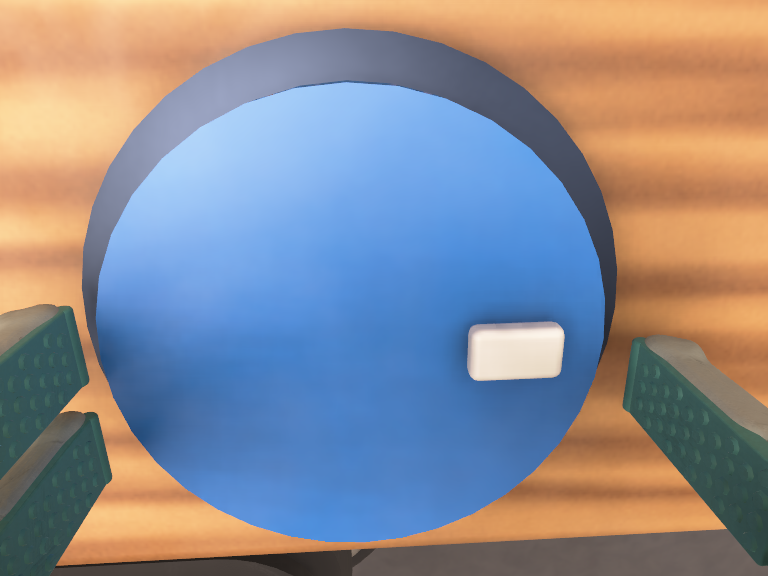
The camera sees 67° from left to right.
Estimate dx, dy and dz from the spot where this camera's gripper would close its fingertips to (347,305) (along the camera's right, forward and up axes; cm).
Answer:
(-0.4, -0.9, 1.8)

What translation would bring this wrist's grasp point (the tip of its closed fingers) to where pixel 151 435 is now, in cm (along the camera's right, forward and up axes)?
(-4.9, 0.0, -1.2)

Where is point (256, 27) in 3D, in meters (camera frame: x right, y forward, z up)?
(-0.028, 0.126, 0.057)

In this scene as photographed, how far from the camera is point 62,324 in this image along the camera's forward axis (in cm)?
11.6

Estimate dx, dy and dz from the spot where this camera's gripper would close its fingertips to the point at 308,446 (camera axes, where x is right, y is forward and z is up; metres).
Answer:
(-0.013, 0.004, -0.015)

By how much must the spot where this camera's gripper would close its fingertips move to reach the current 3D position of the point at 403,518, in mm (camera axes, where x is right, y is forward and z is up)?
(9, 13, -36)

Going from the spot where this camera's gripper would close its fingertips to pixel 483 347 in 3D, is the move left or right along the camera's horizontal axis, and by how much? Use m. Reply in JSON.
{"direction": "right", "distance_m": 0.025}

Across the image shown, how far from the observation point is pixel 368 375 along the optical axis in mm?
129

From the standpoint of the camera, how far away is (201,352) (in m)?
0.124

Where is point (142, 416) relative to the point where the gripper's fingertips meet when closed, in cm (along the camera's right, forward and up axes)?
(-5.0, -0.2, -0.7)

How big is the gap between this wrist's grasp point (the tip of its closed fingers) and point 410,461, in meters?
0.024

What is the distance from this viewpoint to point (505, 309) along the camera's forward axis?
124 mm

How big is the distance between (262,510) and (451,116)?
102 millimetres

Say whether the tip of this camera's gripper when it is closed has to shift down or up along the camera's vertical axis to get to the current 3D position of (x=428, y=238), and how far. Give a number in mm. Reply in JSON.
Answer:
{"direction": "up", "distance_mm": 32}

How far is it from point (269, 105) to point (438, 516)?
105mm

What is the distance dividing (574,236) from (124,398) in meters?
0.103

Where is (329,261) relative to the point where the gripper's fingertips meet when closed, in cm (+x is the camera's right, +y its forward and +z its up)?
(-0.7, -1.3, 2.7)

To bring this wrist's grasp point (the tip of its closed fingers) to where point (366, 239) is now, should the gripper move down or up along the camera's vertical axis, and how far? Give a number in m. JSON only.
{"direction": "up", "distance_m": 0.031}

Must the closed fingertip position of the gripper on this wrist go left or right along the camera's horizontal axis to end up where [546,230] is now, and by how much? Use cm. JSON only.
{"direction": "right", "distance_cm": 3.8}

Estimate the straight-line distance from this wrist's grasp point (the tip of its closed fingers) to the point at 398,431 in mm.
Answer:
15
